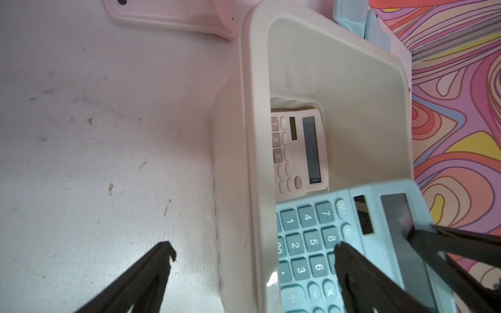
Please estimate how far the white calculator lies ahead of the gripper tips along its pointing axis. Something like 177 mm.
Measure the sideways offset of the white calculator from the jaws. Estimate: 68 mm to the right.
